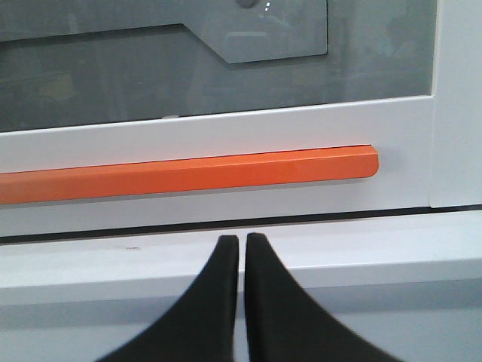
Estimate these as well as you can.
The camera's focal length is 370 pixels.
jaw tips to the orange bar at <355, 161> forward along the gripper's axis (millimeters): 194
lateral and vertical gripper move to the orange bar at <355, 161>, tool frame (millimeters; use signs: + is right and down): (99, 36)
